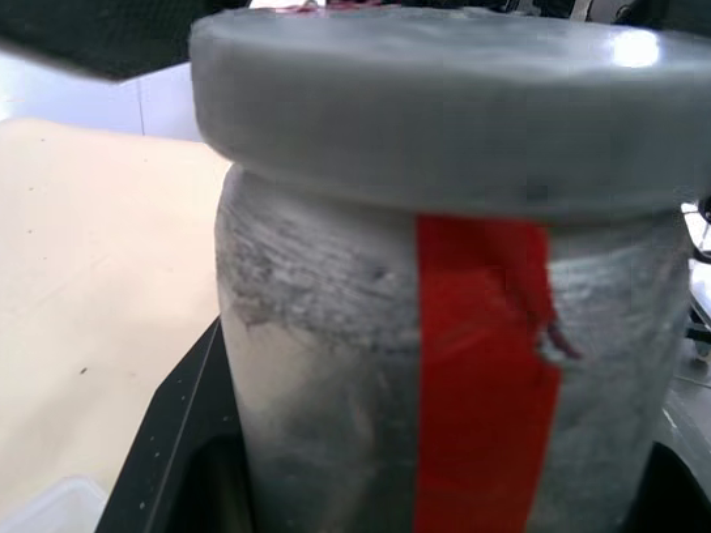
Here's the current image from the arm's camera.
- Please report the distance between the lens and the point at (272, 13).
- Approximately 6.4 cm.
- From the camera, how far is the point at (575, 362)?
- 5.9 cm.
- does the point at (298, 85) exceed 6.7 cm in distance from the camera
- no
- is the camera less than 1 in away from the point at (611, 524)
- no
